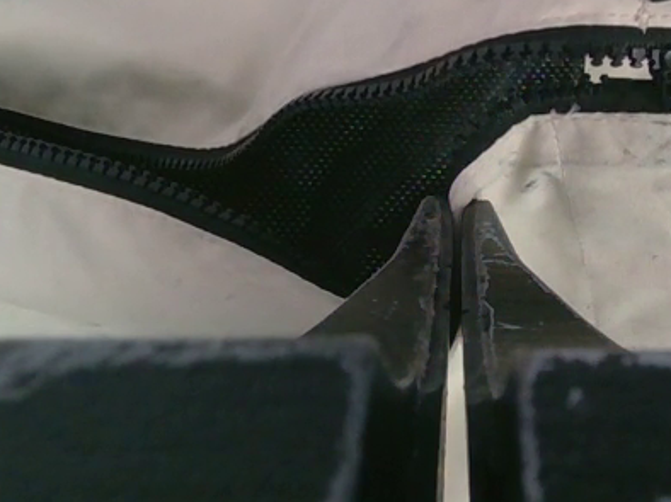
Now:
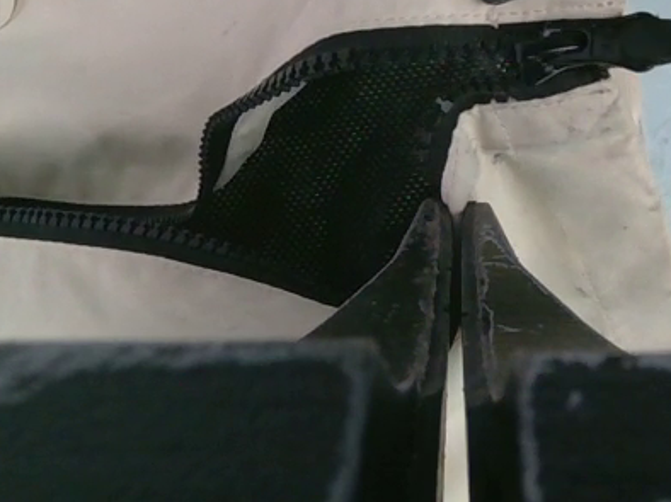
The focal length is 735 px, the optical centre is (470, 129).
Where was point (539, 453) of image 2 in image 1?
on the gripper
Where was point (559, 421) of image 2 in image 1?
on the gripper
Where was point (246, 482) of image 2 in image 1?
on the gripper
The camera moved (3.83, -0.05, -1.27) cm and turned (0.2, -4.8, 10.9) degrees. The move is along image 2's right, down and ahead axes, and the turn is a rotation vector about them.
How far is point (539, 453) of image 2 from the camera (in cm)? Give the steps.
In image 1: it moves with the camera, so can't triangulate
Estimated depth ≈ 3.2 cm
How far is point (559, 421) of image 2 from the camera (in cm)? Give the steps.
In image 1: it moves with the camera, so can't triangulate
Estimated depth ≈ 3.3 cm
